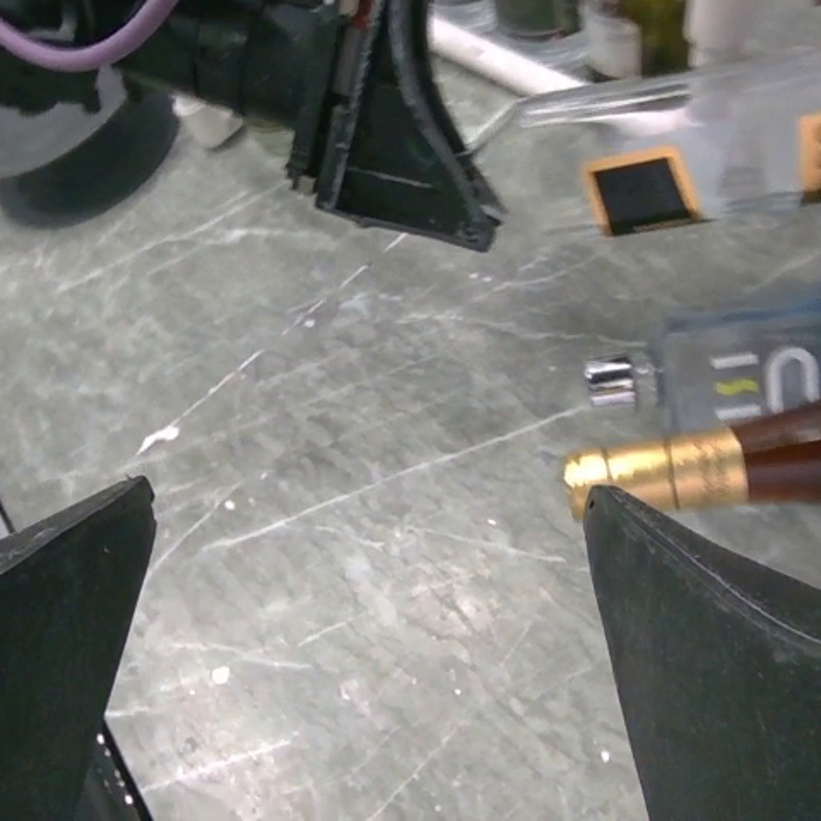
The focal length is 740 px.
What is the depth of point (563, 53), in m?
0.568
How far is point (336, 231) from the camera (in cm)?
57.4
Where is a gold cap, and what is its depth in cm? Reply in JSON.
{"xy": [685, 471], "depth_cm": 26.8}
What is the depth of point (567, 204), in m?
0.338
